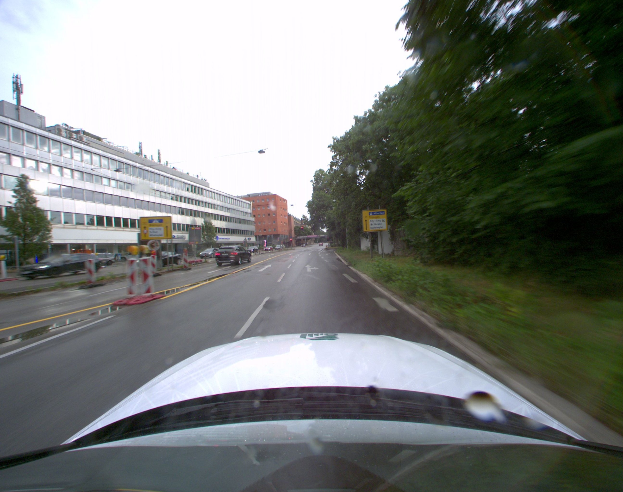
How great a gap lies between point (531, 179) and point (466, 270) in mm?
6095

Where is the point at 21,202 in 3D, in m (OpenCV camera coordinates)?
(-31.30, -4.37, 24.76)

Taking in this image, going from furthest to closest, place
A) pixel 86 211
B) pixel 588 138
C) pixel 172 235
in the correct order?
1. pixel 86 211
2. pixel 172 235
3. pixel 588 138

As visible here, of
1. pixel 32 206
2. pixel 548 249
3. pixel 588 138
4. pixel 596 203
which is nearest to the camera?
pixel 588 138

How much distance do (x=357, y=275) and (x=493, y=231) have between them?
6.29 m

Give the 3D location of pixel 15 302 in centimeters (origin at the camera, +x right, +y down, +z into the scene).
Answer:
(-949, 180, 736)

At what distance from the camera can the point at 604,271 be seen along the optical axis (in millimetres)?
4563

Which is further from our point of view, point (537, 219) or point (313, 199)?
point (313, 199)

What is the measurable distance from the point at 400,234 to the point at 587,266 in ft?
44.9

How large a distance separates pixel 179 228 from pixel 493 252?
17.4 metres

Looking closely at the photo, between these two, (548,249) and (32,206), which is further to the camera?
(32,206)

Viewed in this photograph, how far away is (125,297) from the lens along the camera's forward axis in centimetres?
686

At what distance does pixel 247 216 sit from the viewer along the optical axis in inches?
3078

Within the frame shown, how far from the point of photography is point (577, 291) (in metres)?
5.15

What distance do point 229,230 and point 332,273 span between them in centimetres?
7086

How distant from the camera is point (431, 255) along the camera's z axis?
1130 centimetres

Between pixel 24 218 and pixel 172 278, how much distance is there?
1060 inches

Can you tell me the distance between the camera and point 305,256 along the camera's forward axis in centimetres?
2977

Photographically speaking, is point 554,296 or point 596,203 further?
point 554,296

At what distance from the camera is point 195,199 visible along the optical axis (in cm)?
5985

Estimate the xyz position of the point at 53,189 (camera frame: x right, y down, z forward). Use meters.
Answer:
(-36.51, -7.54, 32.46)

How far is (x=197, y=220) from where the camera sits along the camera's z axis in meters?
55.0

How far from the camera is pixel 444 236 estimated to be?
33.5 ft
